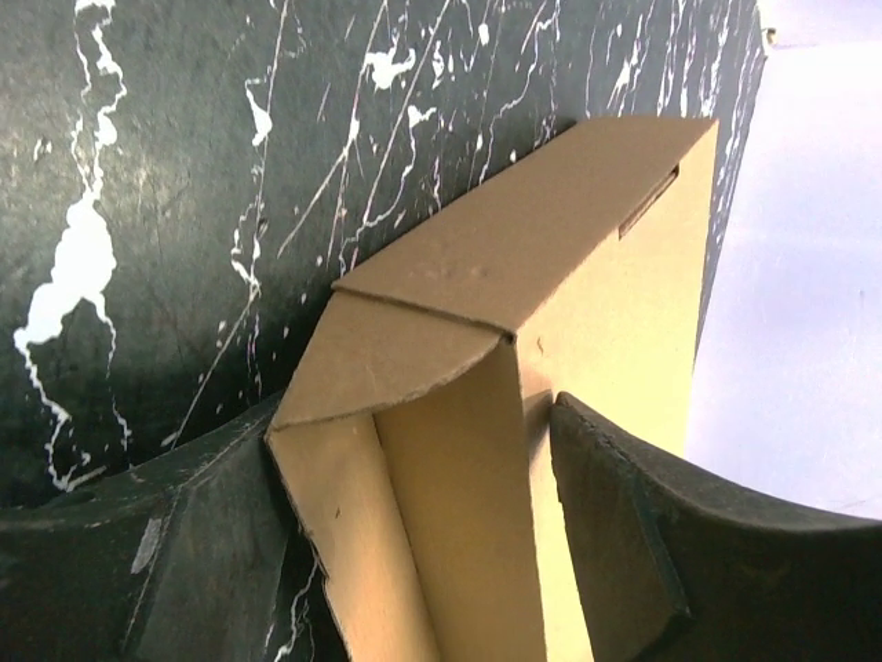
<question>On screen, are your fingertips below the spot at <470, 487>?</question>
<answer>No</answer>
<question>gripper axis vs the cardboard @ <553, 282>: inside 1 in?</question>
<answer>No</answer>
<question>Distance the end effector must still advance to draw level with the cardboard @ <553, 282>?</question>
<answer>1.6 cm</answer>
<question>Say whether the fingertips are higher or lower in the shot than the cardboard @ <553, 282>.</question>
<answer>Lower</answer>
